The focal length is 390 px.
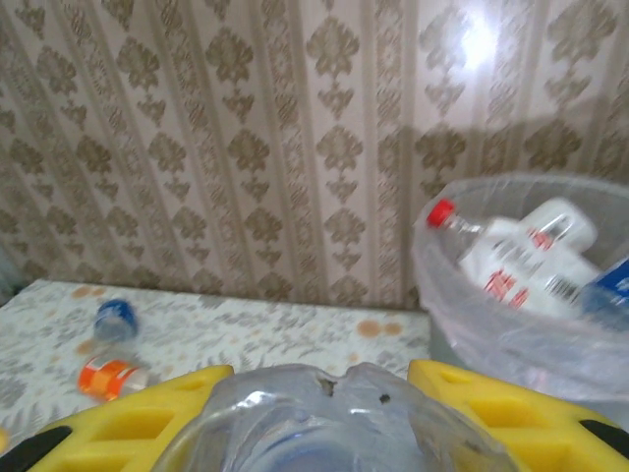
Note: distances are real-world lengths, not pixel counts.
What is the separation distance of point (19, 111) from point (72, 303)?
0.380 metres

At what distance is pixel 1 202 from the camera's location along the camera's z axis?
0.753 meters

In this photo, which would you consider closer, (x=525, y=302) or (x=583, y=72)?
(x=525, y=302)

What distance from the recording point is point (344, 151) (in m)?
0.561

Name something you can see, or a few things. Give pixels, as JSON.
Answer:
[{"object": "clear bottle", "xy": [324, 428]}]

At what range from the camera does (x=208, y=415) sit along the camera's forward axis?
0.215 feet

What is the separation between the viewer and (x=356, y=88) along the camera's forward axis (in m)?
0.507

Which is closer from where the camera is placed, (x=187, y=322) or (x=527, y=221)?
(x=527, y=221)

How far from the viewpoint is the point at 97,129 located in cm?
61.8

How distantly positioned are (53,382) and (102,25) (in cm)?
55.5

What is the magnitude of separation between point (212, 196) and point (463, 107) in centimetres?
41.0

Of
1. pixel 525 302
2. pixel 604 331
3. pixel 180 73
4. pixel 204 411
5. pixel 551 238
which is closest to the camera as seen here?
pixel 204 411

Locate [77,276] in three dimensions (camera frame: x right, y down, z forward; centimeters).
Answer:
(-52.9, 9.1, 83.8)

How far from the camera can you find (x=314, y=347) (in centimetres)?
63.2

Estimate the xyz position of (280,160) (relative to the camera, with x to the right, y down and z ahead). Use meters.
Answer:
(-0.056, -0.115, 0.588)

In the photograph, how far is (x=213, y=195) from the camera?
64.7cm

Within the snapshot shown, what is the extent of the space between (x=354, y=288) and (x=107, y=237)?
1.616ft

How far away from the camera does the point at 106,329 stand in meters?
0.648
